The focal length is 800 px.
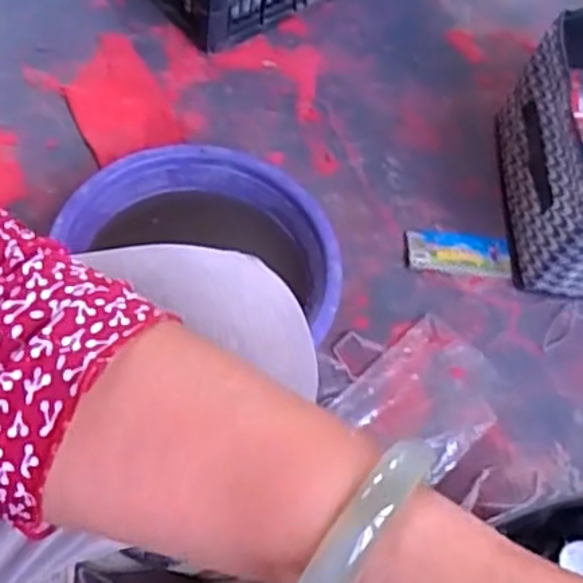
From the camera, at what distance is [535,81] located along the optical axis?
0.970 metres

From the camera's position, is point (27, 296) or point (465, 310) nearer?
point (27, 296)

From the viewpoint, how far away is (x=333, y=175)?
101.0 cm

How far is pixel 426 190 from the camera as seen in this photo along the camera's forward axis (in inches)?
39.98

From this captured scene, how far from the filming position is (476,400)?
0.881m

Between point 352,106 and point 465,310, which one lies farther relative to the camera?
point 352,106

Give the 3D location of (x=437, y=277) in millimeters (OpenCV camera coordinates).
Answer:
(170, -19, 966)

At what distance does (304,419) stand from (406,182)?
2.554ft

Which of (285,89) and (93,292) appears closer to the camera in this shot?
(93,292)

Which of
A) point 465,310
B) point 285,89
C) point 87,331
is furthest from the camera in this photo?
point 285,89

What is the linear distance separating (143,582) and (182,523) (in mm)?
535

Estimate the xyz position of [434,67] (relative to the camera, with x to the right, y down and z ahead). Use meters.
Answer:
(0.205, -0.324, 1.151)

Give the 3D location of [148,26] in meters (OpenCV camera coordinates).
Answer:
(-0.208, -0.387, 1.120)

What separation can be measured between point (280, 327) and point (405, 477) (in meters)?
0.133

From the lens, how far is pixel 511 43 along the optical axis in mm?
1168

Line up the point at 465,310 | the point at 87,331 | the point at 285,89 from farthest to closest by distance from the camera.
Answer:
the point at 285,89, the point at 465,310, the point at 87,331

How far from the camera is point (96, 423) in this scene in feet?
0.915

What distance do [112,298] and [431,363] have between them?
24.75 inches

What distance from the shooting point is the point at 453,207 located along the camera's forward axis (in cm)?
100.4

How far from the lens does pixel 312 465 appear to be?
0.265m

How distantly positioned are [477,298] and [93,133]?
1.736ft

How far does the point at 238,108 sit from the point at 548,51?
387 mm

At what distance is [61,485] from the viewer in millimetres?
290
